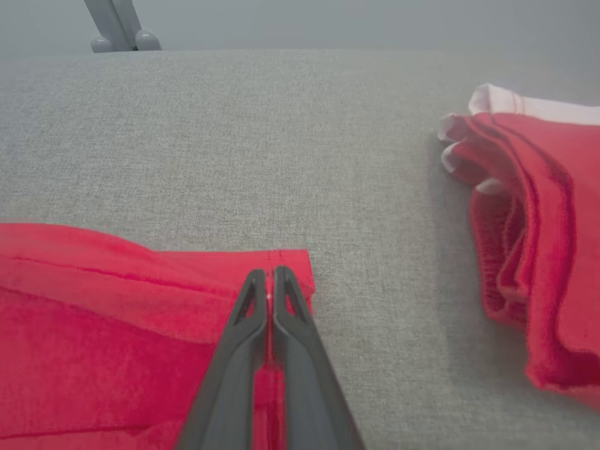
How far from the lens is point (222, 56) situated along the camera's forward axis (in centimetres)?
26.2

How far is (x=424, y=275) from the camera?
0.16m

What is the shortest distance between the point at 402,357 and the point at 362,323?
0.02 metres

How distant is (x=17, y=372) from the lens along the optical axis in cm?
11.4

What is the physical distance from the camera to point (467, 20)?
0.49 metres

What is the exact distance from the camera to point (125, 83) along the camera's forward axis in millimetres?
234

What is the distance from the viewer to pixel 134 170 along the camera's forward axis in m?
0.18

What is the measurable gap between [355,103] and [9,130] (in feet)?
0.81

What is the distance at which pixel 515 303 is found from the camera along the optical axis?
12.6 cm

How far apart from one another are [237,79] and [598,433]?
0.28 metres

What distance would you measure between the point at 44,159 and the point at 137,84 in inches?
3.62

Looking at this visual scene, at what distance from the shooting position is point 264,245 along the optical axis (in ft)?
0.52

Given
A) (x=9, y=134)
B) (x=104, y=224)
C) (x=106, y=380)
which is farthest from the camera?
(x=9, y=134)

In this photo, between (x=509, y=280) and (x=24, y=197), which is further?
(x=24, y=197)

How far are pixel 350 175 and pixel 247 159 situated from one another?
2.44 inches

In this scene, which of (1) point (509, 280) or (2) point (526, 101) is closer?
(1) point (509, 280)

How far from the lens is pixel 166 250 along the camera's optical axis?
0.15 metres

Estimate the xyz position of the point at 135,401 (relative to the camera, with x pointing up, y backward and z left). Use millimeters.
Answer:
(-70, -111, 65)

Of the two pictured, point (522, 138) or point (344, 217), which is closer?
point (522, 138)

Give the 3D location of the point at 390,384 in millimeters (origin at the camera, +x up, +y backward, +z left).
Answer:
(-67, -129, -38)

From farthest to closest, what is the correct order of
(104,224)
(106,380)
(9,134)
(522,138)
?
(9,134), (104,224), (522,138), (106,380)

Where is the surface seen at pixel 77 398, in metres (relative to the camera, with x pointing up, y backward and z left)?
(-0.071, -0.110, 0.091)

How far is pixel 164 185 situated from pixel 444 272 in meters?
0.16
